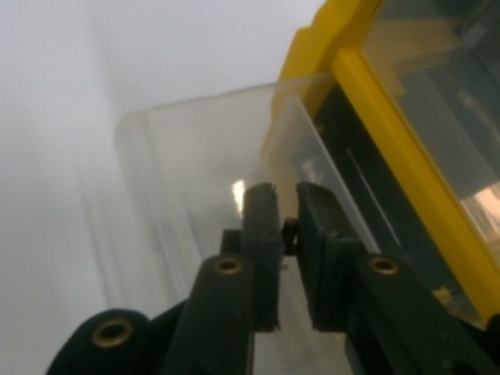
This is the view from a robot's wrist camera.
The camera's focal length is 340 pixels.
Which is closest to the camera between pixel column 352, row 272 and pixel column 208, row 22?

pixel column 352, row 272

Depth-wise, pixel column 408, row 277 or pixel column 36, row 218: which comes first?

pixel column 408, row 277

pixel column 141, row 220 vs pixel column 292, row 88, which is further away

pixel column 141, row 220

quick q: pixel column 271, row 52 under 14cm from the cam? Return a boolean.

false

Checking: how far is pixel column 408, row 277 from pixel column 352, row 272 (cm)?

approx. 1.1cm

